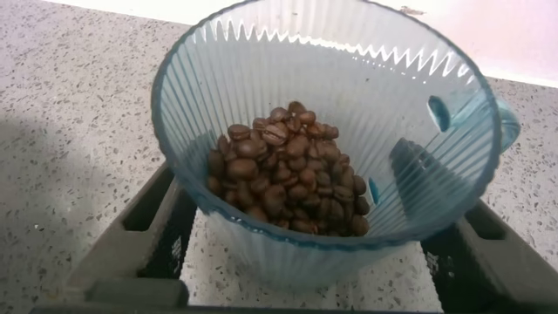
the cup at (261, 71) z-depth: 5.3 inches
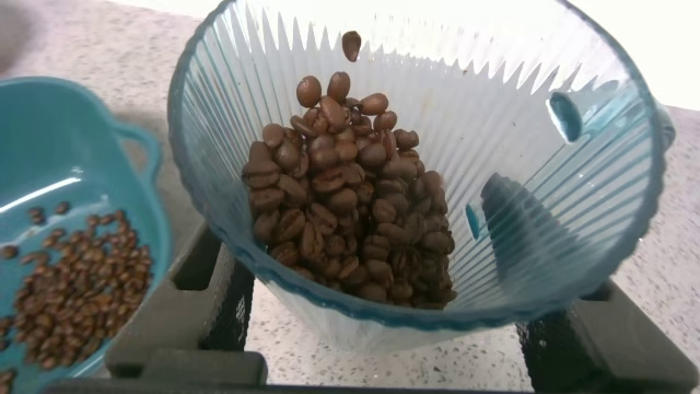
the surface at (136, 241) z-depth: 10.7 inches
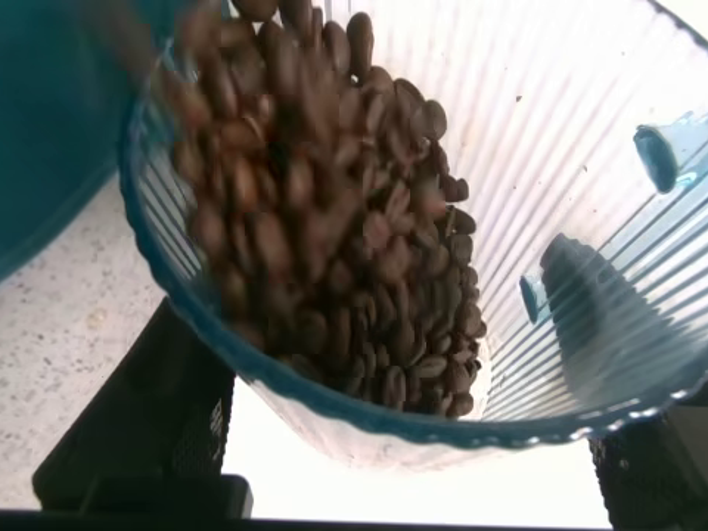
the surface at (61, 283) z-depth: 9.0 inches
